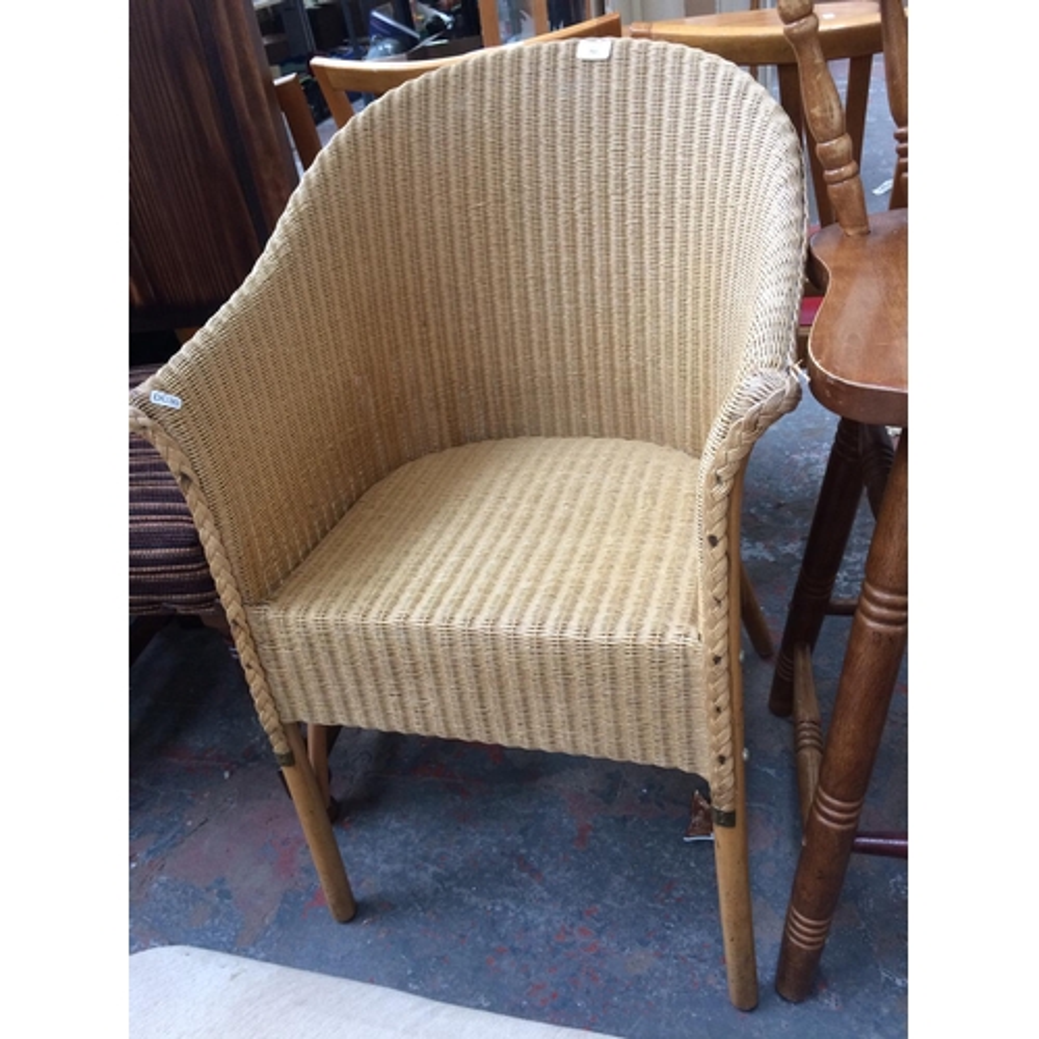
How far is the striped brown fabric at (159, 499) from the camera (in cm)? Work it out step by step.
Endpoints: (159, 365), (157, 615)
Real span ≈ 29.4 cm
Span in the image = √((159 − 157)² + (615 − 365)²) = 250 px
Focal length ≈ 940 px
Depth = focal length × real span / span in the image = 940 × 29.4 / 250 = 110.5 cm
